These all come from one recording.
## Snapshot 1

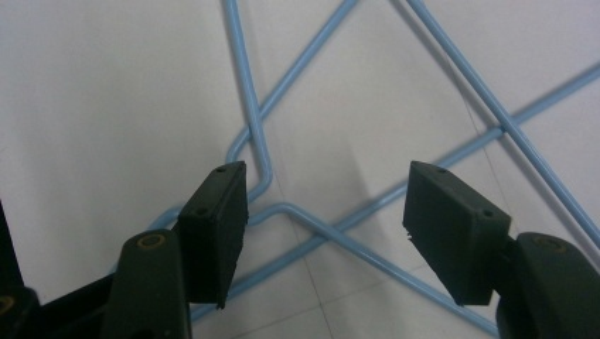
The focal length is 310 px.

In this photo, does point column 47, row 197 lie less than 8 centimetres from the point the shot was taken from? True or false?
false
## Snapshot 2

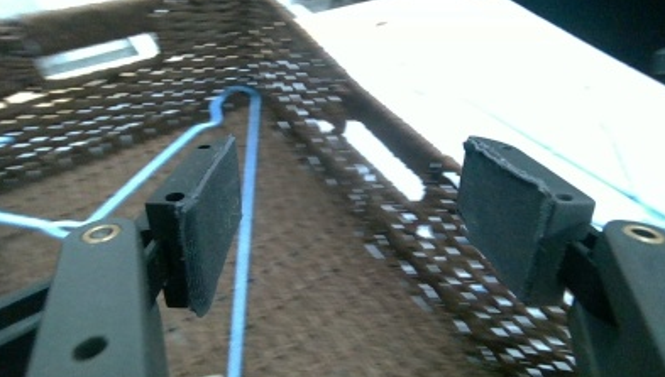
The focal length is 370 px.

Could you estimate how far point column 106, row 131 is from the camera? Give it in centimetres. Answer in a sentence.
From the look of it, point column 106, row 131 is 31.5 centimetres from the camera.
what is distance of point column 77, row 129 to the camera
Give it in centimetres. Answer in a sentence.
From the viewpoint of this photo, point column 77, row 129 is 29.8 centimetres away.
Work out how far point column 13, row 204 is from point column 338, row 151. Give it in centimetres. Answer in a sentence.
The Euclidean distance from point column 13, row 204 to point column 338, row 151 measures 25.1 centimetres.
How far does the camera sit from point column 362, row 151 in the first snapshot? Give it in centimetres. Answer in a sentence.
The image puts point column 362, row 151 in the first snapshot at a depth of 13.5 centimetres.
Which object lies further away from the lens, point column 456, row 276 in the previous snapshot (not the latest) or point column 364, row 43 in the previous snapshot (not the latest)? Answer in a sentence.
In terms of distance to the camera, between point column 456, row 276 in the previous snapshot (not the latest) and point column 364, row 43 in the previous snapshot (not the latest) the larger belongs to point column 364, row 43 in the previous snapshot (not the latest).
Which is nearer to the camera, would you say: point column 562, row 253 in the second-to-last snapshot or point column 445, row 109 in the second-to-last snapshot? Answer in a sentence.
Depth-wise, of point column 562, row 253 in the second-to-last snapshot and point column 445, row 109 in the second-to-last snapshot, the nearer is point column 562, row 253 in the second-to-last snapshot.
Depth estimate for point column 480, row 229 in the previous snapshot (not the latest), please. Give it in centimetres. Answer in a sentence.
The range from the camera to point column 480, row 229 in the previous snapshot (not the latest) is 6.7 centimetres.
